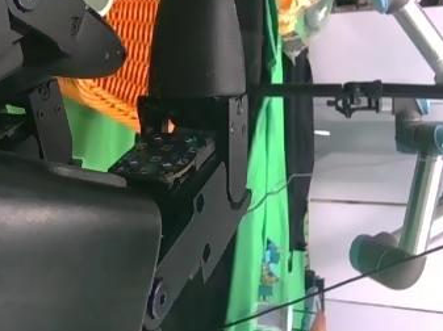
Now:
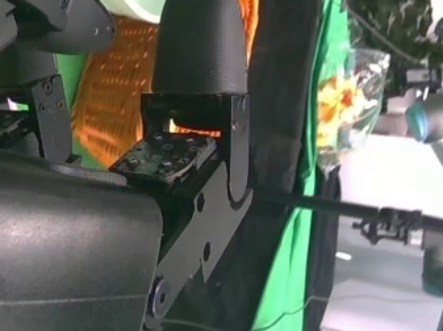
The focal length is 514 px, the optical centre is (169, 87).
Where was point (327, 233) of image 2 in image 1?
[303, 114]
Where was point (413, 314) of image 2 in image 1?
[391, 172]
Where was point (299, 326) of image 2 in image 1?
[284, 202]
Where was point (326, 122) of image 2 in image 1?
[285, 10]
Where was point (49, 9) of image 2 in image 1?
moved
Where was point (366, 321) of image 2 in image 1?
[350, 187]
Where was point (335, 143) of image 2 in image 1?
[301, 28]
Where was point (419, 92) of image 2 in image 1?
out of view
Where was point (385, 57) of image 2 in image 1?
out of view
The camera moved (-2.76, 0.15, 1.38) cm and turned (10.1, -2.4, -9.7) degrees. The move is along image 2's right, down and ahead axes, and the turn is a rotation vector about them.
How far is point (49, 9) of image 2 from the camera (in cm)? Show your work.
Same point in image 1: it moved, so can't triangulate
Estimated depth ~ 13.1 cm
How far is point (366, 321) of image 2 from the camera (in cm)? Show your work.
Same point in image 1: (350, 187)
Lens distortion: small
Corrected for the turn = (350, 187) rotated by (-10.1, 2.4, 9.7) degrees = (357, 321)
Parallax in x = 357 - 366 = -9 px, too small to triangulate
Estimated depth ~ 168.0 cm
